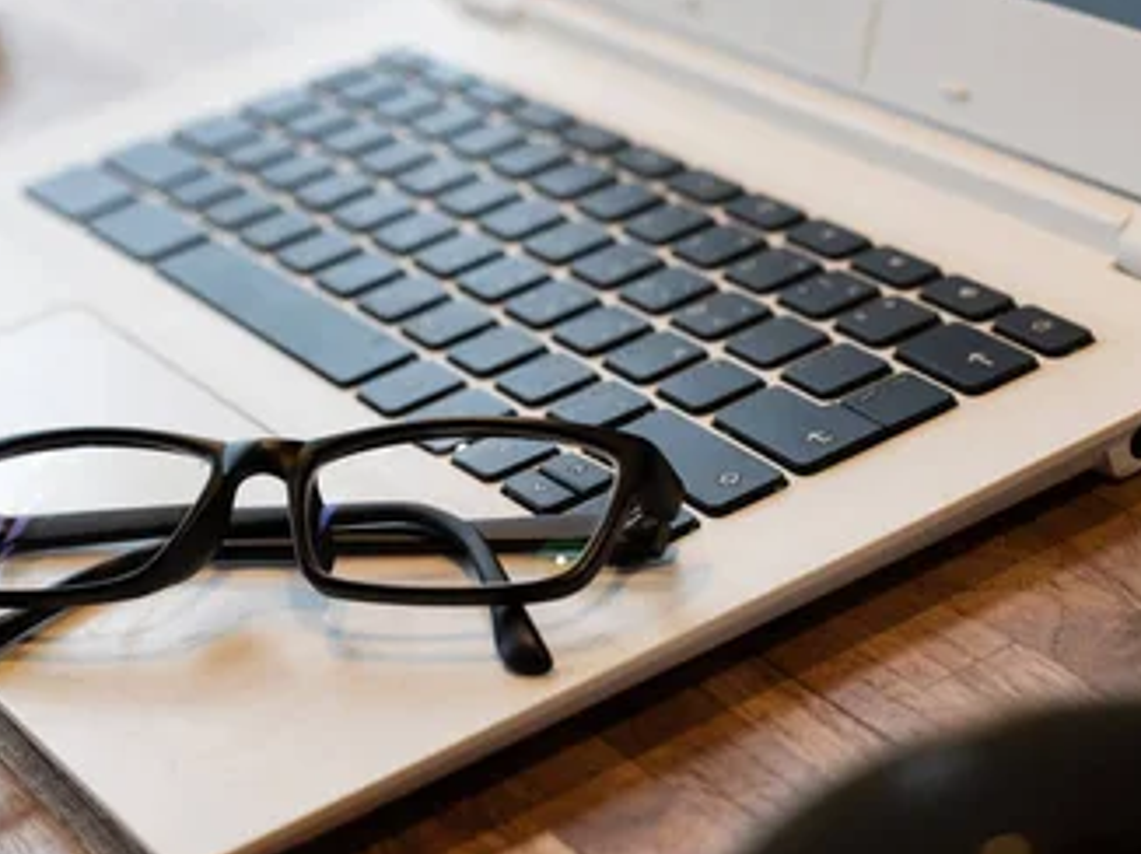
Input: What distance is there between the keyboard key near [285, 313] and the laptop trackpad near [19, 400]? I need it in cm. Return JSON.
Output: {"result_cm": 5.9}
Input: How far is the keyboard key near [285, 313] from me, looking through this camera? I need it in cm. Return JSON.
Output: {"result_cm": 75.0}
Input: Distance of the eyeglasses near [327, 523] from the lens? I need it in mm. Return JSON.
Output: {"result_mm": 655}
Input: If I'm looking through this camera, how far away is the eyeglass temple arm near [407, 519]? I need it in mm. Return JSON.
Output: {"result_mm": 656}
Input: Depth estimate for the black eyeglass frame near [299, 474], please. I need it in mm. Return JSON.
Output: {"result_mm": 646}
